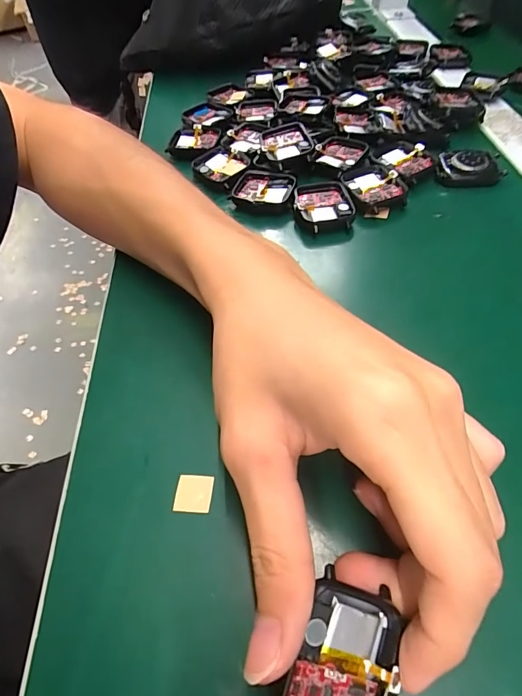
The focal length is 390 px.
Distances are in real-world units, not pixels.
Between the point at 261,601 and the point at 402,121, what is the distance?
35.1 centimetres

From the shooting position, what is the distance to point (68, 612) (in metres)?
0.152

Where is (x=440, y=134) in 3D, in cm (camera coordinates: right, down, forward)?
(14.2, -16.9, 31.1)

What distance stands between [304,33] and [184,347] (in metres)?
0.423

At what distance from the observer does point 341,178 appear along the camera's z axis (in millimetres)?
284

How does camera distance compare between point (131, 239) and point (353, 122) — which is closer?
point (131, 239)

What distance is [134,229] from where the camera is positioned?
219 millimetres

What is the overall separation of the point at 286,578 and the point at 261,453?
37mm

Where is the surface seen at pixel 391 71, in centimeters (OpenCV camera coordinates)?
(13.0, -27.6, 39.2)

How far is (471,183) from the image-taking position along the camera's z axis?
0.935 feet

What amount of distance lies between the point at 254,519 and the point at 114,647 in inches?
3.10

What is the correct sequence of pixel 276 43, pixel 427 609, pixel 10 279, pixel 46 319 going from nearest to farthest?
pixel 427 609 < pixel 276 43 < pixel 46 319 < pixel 10 279

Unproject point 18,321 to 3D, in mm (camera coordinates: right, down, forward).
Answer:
(-781, -85, 1266)

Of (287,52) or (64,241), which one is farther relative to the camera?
(64,241)

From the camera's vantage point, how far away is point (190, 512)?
16.4 centimetres

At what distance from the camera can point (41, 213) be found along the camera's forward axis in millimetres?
1597

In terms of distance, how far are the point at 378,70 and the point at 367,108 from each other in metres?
0.081

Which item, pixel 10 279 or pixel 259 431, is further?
pixel 10 279

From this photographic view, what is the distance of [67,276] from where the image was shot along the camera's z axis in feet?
4.502

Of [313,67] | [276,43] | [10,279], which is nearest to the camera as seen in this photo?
[313,67]

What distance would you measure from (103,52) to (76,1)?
91mm

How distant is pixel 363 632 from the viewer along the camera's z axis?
4.92 inches

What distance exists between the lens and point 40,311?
127.9 cm
